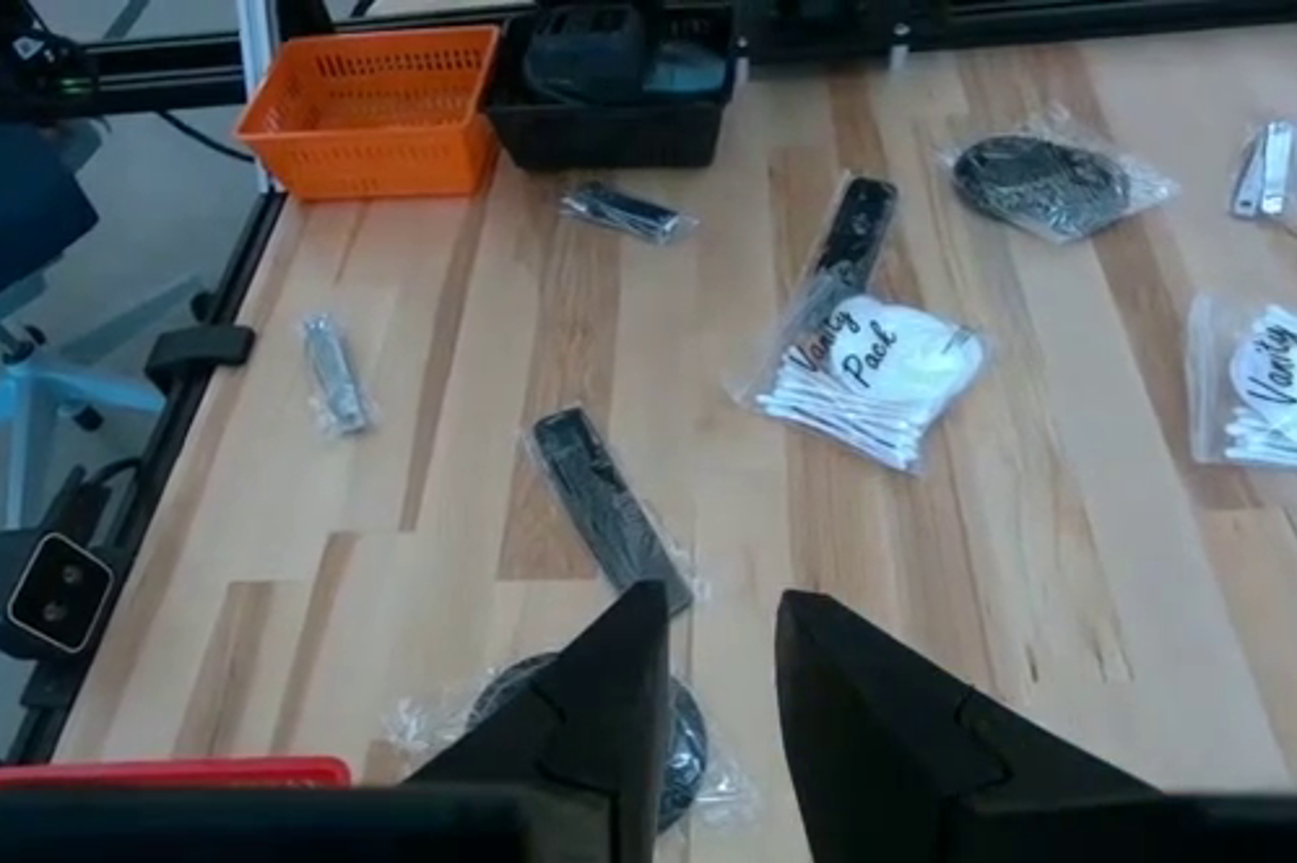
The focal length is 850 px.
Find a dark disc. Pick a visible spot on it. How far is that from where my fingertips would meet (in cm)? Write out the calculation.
Where the fingertips would meet: at (724, 614), depth: about 10.9 cm
Dark disc: at (1038, 183), depth: about 48.2 cm
Forward = object depth - fingertip depth = 48.2 - 10.9 = 37.3 cm
Right of the fingertips: about 21.7 cm
Down from the fingertips: about -18.4 cm
Distance = sqrt(forward^2 + right^2 + down^2) = sqrt(37.3^2 + 21.7^2 + (-18.4)^2) = 46.9 cm
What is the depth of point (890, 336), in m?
0.413
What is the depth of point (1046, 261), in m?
0.461
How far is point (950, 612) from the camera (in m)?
0.355
